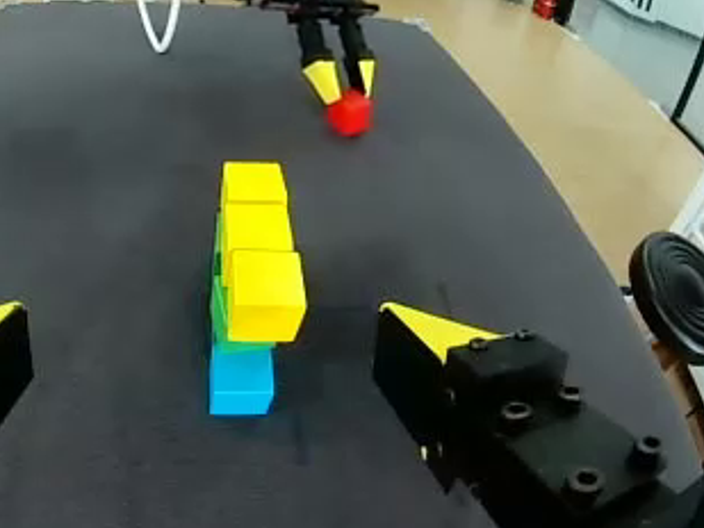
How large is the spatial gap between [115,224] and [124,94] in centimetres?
18.4

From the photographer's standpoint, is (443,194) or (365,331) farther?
(443,194)

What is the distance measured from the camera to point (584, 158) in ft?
7.215

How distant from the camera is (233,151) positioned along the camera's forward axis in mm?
395

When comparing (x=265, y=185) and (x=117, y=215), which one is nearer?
(x=265, y=185)

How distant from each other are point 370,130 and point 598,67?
3.687 metres

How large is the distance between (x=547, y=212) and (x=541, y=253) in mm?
64

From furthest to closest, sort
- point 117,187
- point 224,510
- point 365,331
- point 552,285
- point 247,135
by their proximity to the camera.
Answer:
1. point 247,135
2. point 552,285
3. point 117,187
4. point 365,331
5. point 224,510

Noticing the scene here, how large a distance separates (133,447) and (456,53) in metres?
2.951

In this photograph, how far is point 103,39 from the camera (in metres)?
0.478

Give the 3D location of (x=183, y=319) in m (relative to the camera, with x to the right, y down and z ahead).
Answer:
(-0.099, 0.036, 0.277)

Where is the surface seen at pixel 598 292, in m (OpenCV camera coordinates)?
(0.216, 0.037, 0.383)

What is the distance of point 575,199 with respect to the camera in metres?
1.931

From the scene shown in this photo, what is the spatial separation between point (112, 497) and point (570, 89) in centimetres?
320.2

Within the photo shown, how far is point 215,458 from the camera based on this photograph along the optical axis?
9.02 inches

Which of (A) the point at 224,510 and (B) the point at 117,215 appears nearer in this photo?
(A) the point at 224,510

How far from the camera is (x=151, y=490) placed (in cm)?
20.7

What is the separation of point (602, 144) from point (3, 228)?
270.6 centimetres

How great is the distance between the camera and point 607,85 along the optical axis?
3.017 metres

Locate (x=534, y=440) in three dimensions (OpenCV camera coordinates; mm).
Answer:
(28, 27, 64)

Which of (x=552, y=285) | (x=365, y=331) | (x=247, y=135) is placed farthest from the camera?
(x=247, y=135)

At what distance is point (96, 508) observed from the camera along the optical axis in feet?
0.626

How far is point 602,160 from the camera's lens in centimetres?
223.1
